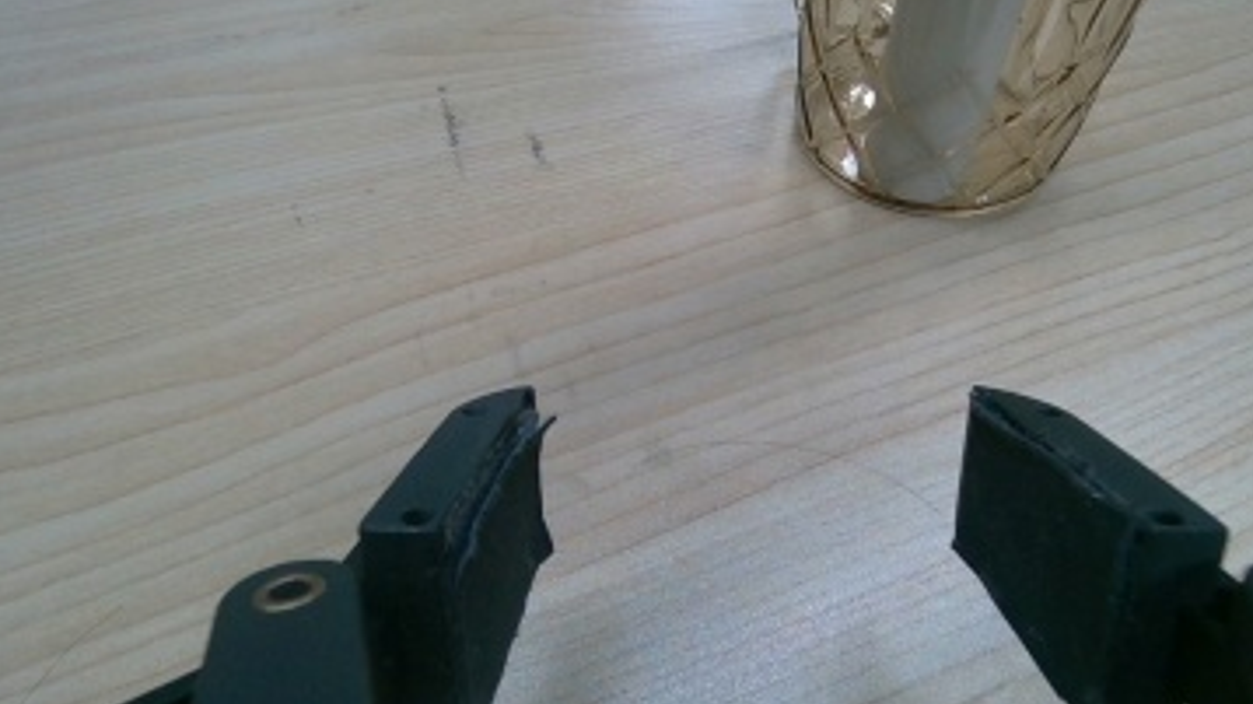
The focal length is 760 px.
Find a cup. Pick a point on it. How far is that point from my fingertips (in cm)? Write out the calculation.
Where the fingertips would meet: at (737, 450), depth ≈ 11.4 cm
Cup: at (960, 85), depth ≈ 16.3 cm
Ahead = object depth − fingertip depth = 16.3 − 11.4 = 4.9 cm
Right of the fingertips ≈ 5.2 cm
Down from the fingertips ≈ -7.5 cm
Straight-line distance = √(ahead² + right² + down²) = √(4.9² + 5.2² + (-7.5)²) = 10.4 cm
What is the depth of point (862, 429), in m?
0.154
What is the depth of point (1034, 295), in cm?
17.4
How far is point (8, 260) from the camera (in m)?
0.185
